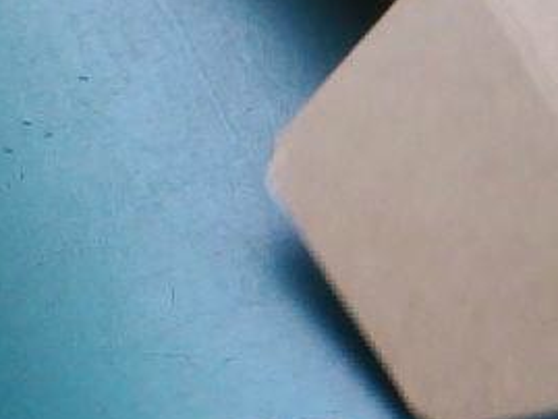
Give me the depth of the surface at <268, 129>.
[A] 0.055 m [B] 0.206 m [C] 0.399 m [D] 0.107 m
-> C
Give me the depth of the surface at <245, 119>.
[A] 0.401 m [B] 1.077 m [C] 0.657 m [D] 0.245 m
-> A
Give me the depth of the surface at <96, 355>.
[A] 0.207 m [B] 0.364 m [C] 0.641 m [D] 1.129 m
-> B
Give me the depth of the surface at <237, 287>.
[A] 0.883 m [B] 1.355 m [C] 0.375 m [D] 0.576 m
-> C
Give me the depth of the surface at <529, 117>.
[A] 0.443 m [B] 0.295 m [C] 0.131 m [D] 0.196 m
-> B
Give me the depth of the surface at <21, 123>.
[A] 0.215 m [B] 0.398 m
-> B
